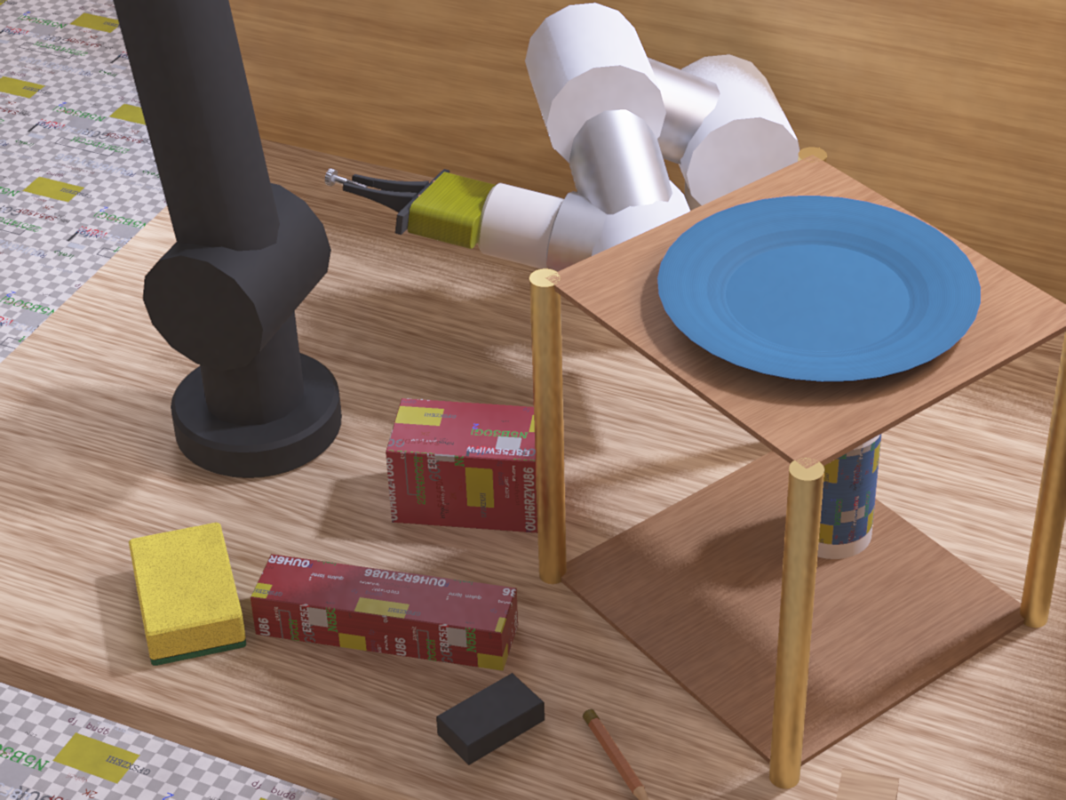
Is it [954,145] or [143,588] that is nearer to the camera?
[143,588]

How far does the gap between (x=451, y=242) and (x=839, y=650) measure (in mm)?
453

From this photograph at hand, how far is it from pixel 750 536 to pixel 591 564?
12.9 centimetres

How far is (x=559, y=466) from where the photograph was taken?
1563mm

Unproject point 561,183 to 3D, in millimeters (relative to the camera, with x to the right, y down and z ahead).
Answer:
(28, -208, 2033)

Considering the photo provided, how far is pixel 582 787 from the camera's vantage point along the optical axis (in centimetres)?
147.2

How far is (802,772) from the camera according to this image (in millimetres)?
1477

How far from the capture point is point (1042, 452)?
1.742m

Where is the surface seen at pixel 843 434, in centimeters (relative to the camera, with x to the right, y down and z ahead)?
(19.5, 2.1, 132.6)

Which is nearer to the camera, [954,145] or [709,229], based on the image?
[709,229]

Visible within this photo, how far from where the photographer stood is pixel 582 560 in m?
1.647

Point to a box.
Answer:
(463,466)

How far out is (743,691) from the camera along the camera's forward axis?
1.533 metres

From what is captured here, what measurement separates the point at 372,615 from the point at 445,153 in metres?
0.654

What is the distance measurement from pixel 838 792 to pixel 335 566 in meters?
0.421

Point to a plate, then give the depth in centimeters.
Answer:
[819, 288], 144.3 centimeters

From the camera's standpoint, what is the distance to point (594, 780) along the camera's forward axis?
147.7 cm

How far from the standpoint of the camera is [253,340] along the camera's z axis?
1650 mm

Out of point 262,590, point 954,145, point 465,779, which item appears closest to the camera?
point 465,779
